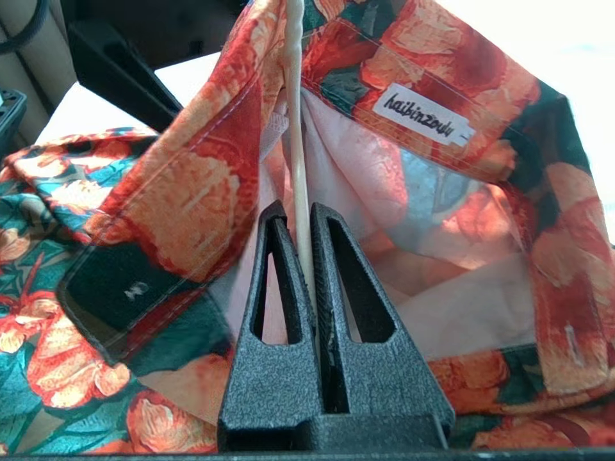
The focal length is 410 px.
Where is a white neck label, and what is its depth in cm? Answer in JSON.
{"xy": [423, 115], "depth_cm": 16.5}
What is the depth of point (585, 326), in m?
0.184
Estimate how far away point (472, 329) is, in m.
0.211
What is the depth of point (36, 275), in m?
0.329
